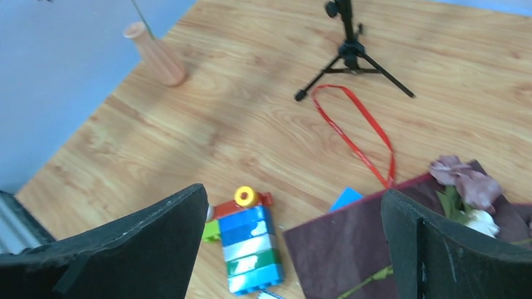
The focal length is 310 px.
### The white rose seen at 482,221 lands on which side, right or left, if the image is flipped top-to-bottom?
right

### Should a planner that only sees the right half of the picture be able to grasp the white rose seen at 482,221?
yes

